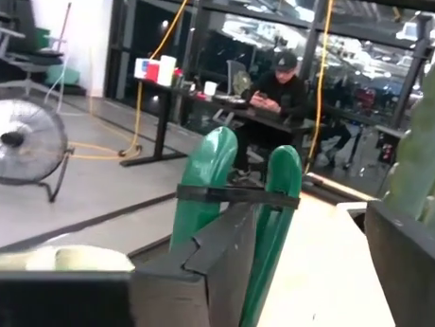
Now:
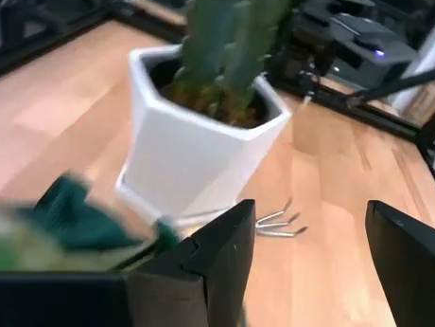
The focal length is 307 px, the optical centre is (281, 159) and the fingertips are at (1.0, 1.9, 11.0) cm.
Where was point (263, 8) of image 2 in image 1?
out of view
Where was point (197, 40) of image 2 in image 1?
[397, 195]
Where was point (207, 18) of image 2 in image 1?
[407, 178]
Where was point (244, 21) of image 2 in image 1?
out of view
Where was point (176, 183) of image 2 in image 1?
out of view
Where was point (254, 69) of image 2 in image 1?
out of view
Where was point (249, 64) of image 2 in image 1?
out of view
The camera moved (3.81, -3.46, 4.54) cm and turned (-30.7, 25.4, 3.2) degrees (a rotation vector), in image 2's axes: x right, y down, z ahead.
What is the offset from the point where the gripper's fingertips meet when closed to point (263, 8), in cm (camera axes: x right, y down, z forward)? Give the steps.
Same point in image 1: out of view, so can't triangulate
Depth ≈ 21.6 cm
Right of the camera = (x - centre x) × depth / focal length = (263 - 281) × 21.6 / 307 = -1.3 cm
Down from the camera = (y - centre y) × depth / focal length = (8 - 159) × 21.6 / 307 = -10.6 cm
From the fingertips = (right, down, depth) - fingertips = (-1.3, -10.6, 21.6) - (1.0, 1.9, 11.0) = (-2.3, -12.5, 10.6) cm
Is that point where the fingertips would close? no
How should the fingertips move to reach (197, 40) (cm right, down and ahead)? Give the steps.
Same point in image 1: (397, 195)
Lens distortion: small
Corrected for the turn = (397, 195) rotated by (30.7, -25.4, -3.2) degrees = (253, 20)
Disparity in x = 253 - 197 = 56 px
Pixels from centre = 253 - 281 = -28 px
Depth = (focal length × move right - pixels from centre × move ahead) / disparity = (307 × 3.81 - (-28) × 4.54) / 56 = (1169.67 - (-127.12)) / 56 = 1296.79 / 56 = 23.2 cm
Right of the camera = (x - centre x) × depth / focal length = (197 - 281) × 23.2 / 307 = -6.3 cm
Down from the camera = (y - centre y) × depth / focal length = (40 - 159) × 23.2 / 307 = -9.0 cm
From the fingertips = (right, down, depth) - fingertips = (-6.3, -9.0, 23.2) - (1.0, 1.9, 11.0) = (-7.3, -10.9, 12.2) cm
Is that point where the fingertips would close? no
